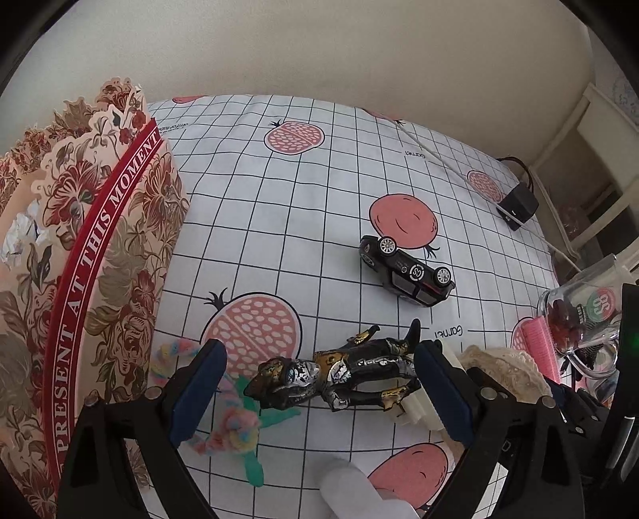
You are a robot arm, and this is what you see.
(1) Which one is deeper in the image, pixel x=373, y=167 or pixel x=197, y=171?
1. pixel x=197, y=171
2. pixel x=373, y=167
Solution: 2
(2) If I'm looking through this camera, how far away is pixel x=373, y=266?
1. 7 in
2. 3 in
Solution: 1
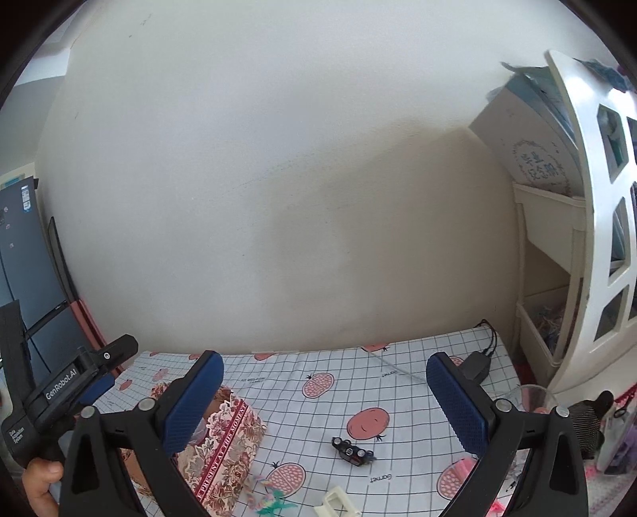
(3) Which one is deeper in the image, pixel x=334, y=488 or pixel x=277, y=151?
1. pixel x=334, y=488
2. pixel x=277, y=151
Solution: 2
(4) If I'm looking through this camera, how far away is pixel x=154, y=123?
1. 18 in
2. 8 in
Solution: 1
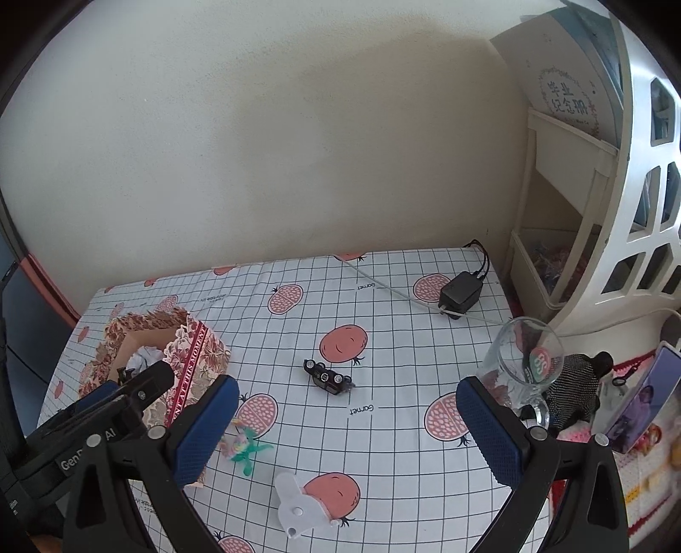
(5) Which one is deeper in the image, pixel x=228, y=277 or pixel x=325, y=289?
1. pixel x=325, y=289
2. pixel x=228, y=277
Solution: 2
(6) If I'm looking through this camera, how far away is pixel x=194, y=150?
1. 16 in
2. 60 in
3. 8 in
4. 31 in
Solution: 1
